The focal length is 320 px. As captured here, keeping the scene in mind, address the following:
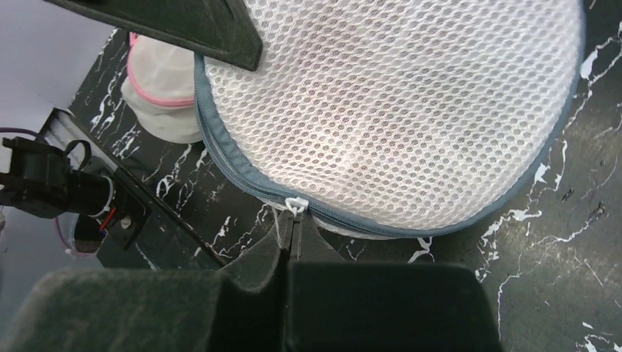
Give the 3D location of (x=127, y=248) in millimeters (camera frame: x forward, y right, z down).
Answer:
(457, -266, 100)

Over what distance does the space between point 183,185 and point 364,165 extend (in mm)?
355

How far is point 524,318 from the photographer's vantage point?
24.1 cm

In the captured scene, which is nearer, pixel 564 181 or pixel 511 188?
pixel 511 188

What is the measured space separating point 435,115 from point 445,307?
128 millimetres

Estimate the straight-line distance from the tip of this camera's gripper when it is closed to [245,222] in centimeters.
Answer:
24.1

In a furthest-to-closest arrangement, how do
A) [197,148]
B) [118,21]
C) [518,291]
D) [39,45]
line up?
[39,45]
[197,148]
[518,291]
[118,21]

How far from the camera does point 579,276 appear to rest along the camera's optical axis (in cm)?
23.4

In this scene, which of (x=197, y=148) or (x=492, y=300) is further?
(x=197, y=148)

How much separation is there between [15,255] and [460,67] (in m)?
0.788

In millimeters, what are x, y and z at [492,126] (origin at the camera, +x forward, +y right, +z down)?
(139, 80, -23)

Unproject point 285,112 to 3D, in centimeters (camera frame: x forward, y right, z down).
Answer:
(14.6, -1.2, -3.1)

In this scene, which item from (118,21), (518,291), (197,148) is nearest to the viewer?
(118,21)

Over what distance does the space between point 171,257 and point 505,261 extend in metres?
0.379

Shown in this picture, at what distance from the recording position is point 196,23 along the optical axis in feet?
0.415

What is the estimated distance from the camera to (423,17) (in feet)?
0.445

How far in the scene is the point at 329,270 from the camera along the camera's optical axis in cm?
3.3

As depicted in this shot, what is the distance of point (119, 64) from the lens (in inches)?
23.39

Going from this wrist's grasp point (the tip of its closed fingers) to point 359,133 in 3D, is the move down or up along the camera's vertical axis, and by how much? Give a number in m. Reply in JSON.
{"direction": "up", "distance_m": 0.039}

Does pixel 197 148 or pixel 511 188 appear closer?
pixel 511 188

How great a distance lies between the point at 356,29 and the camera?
0.443 feet

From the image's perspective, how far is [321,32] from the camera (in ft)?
0.445

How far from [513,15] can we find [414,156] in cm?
7.1

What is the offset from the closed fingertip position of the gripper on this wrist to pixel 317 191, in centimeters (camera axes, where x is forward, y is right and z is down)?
(0.0, 1.1, -1.2)

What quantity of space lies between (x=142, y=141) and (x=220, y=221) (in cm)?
22.2

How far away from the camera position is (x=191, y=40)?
5.05 inches

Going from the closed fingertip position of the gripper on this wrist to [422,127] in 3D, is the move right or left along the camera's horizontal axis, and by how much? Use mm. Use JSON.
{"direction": "right", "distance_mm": 58}
